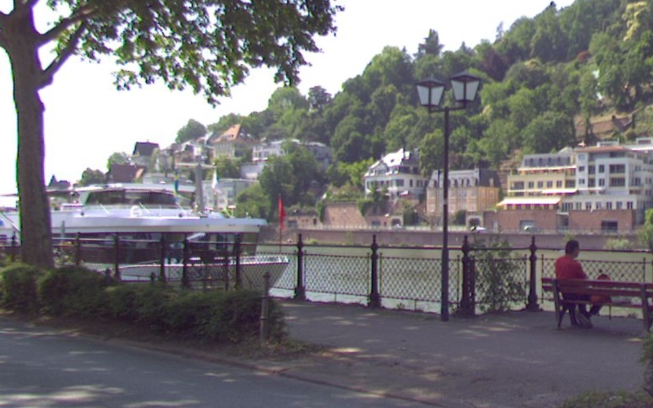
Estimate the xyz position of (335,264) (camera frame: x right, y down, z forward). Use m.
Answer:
(0.22, 1.12, 16.13)

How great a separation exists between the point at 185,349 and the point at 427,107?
520 centimetres

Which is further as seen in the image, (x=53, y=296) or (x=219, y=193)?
(x=219, y=193)

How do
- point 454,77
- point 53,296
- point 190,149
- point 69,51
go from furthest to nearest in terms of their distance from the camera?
point 190,149 > point 69,51 > point 53,296 > point 454,77

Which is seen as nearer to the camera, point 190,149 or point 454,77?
point 454,77

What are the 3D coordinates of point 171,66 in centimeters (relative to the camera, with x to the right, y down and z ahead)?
(-512, -456, 3049)

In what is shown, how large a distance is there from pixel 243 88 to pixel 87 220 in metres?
21.5

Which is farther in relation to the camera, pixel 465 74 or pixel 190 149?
pixel 190 149

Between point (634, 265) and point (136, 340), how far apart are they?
7.56m

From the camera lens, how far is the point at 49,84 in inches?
947

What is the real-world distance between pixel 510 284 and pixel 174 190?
114ft

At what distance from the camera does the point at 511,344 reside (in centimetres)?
1071

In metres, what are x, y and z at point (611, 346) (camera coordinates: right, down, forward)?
(3.59, 1.77, 10.25)

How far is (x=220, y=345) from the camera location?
10.9m

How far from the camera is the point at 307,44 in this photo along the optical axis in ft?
71.8

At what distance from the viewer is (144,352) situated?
11686mm

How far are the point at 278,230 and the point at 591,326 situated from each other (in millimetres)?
31197

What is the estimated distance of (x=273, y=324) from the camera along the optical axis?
11.1m

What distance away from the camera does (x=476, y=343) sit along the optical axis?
10812 mm

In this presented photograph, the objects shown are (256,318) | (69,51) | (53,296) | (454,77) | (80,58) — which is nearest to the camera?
(256,318)

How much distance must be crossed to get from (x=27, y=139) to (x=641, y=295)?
15.5 metres

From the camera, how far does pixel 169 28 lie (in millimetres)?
29837

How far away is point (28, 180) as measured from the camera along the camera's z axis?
21307 millimetres
